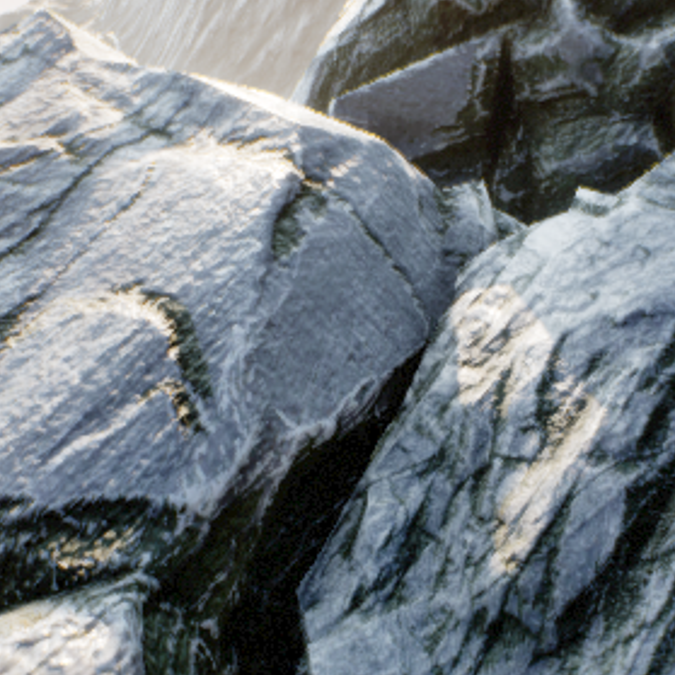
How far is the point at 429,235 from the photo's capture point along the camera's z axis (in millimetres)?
8132

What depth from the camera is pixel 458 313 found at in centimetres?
736

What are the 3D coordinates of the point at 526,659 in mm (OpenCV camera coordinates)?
(1249, 2118, 4845)

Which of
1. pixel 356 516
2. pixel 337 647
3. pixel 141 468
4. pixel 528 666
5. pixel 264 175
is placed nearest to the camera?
pixel 528 666

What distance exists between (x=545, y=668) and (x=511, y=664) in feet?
0.81

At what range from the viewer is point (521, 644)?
4.90m

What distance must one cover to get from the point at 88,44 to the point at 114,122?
9.87 feet

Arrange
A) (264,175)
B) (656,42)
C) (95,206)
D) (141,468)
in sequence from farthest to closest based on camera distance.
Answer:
(656,42)
(95,206)
(264,175)
(141,468)

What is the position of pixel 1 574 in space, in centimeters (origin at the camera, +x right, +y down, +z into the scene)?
(-227, 164, 544)

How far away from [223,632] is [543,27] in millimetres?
9013

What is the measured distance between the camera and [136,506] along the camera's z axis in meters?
5.18

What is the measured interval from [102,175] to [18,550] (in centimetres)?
457

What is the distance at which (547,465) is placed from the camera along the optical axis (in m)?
5.45

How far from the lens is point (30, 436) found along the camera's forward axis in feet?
19.8

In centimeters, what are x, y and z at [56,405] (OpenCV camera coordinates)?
(-215, 55, 624)

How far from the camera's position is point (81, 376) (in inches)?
252

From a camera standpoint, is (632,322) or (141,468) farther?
(632,322)

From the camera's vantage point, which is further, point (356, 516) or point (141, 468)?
point (356, 516)

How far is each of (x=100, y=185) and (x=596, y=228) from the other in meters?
5.12

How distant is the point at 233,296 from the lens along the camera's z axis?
6.35 m

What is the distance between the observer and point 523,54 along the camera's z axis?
11.1 meters

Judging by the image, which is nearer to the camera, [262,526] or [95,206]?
[262,526]

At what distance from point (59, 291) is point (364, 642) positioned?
4.26m
